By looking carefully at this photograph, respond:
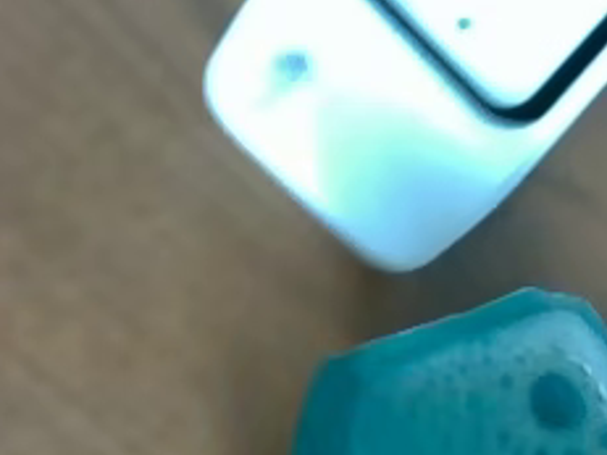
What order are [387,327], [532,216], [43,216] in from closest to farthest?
[43,216]
[387,327]
[532,216]

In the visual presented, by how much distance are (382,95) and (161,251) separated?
79 millimetres

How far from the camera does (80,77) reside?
26.7cm

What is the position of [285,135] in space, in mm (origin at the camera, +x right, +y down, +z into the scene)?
(-4, -25, 241)

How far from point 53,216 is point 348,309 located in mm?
86

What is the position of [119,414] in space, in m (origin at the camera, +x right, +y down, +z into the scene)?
(-0.046, 0.049, 0.233)

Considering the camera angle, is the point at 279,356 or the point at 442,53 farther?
the point at 279,356

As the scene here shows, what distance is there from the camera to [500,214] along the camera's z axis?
30.3cm

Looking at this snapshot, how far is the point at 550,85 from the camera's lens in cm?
23.2

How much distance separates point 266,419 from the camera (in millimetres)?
245

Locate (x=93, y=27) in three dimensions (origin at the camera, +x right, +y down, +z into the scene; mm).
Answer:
(-59, -58, 275)

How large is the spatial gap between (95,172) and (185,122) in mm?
32

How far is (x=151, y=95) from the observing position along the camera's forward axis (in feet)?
0.894

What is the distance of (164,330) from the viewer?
0.807ft

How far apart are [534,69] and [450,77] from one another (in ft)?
0.085

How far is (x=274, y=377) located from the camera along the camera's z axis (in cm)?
25.1

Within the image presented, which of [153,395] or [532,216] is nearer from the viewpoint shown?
[153,395]

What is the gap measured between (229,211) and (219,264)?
17mm

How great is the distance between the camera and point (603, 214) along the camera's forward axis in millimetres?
322

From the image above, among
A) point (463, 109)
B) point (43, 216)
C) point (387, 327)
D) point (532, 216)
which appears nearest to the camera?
point (463, 109)

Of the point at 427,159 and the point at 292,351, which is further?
the point at 292,351

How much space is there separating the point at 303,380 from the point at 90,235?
7.1cm

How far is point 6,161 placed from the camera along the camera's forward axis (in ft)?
0.821
